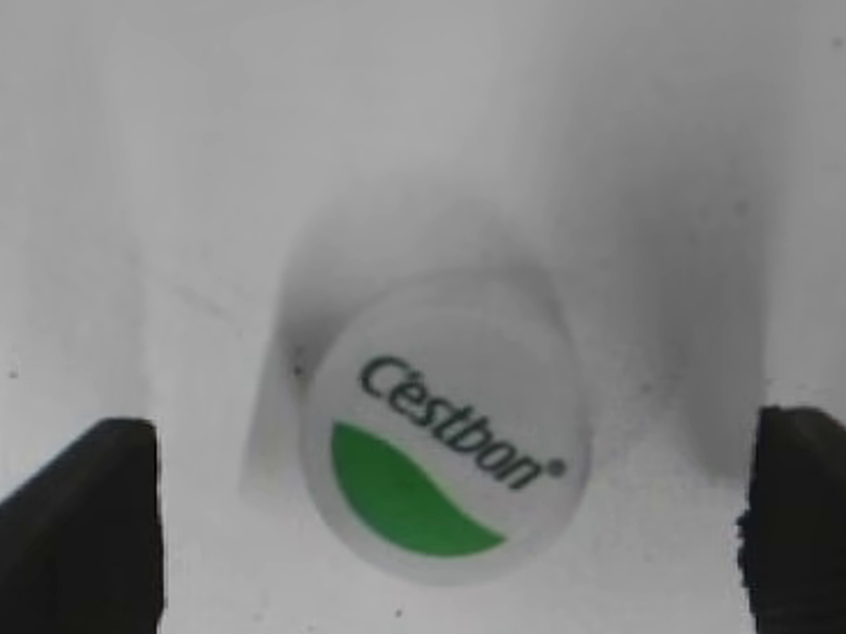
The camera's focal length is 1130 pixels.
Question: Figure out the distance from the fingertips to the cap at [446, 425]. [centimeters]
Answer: Approximately 1.4cm

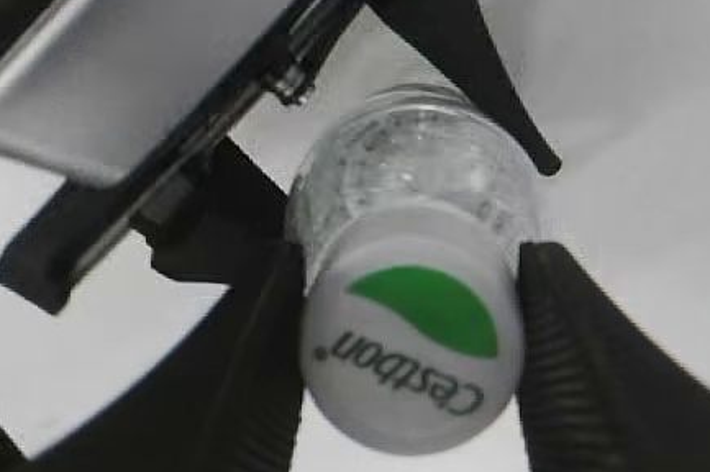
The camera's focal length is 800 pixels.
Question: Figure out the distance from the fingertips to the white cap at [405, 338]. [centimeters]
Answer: Approximately 1.1cm

